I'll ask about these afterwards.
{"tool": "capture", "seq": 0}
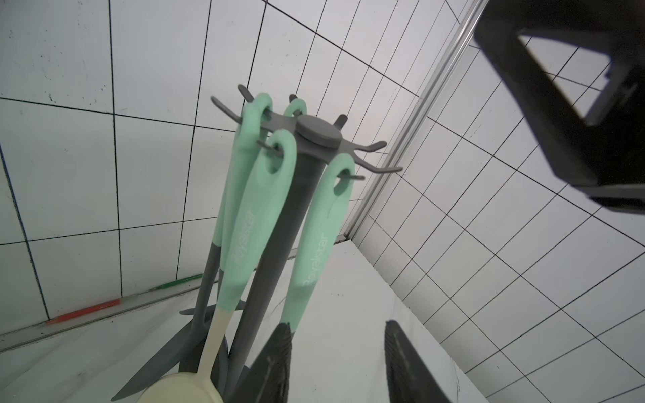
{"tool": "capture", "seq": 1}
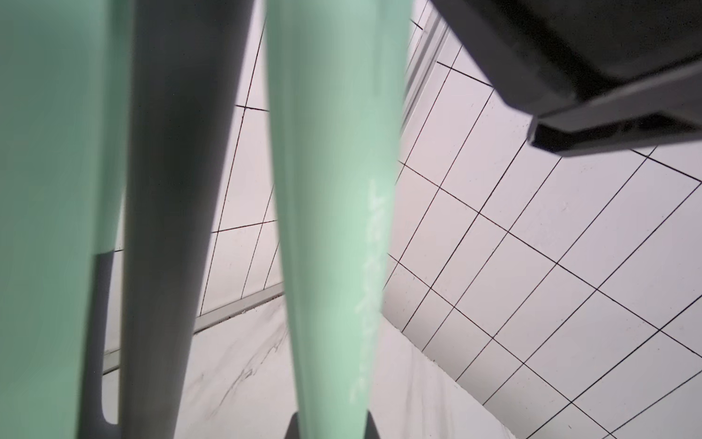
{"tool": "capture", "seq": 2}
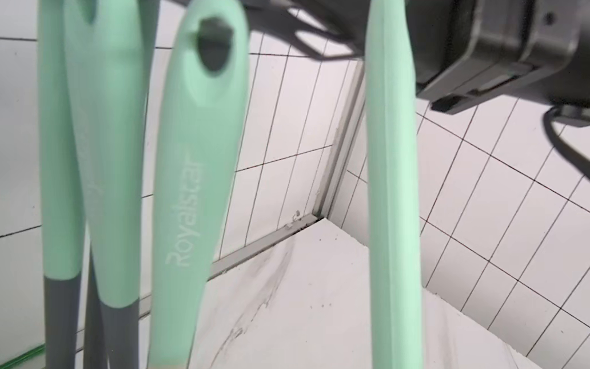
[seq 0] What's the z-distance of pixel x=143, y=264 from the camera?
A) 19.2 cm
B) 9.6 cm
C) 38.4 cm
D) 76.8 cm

C

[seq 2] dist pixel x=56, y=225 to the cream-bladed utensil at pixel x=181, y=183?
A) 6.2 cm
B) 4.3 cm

A

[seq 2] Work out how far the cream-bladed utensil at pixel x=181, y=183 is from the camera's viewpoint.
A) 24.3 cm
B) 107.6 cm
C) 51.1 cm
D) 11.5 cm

D

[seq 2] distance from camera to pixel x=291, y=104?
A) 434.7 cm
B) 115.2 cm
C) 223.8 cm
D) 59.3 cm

D

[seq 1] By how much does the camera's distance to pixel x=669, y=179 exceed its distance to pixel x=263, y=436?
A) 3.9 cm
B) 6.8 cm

B

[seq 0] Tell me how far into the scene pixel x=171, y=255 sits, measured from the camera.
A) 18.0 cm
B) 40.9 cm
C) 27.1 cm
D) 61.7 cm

B

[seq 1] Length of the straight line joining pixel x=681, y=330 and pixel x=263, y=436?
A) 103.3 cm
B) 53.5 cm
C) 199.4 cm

B

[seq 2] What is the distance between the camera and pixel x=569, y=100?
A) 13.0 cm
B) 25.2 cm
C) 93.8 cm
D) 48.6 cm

A

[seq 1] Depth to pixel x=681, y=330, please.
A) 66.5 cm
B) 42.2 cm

B

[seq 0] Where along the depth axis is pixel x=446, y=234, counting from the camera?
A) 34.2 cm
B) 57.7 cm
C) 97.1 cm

B

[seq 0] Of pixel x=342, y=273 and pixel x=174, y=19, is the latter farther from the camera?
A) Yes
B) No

B

